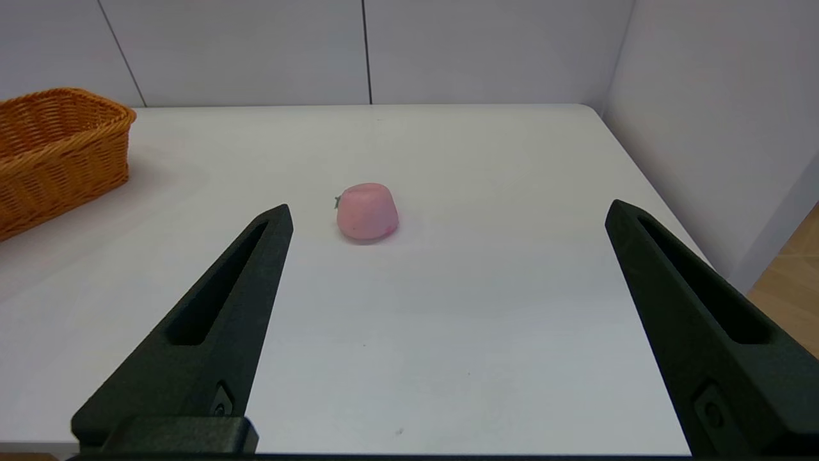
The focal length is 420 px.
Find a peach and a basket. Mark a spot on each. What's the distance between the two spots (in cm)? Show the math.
Peach: at (366, 211), depth ≈ 42.6 cm
Basket: at (52, 146), depth ≈ 45.8 cm
Gap across the image ≈ 37.7 cm
Depth gap = 45.8 − 42.6 = 3.2 cm
Total distance = √(gap across the image² + depth gap²) = √(37.7² + 3.2²) = 37.8 cm
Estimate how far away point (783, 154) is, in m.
0.360
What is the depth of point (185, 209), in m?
0.505
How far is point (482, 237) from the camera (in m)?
0.441
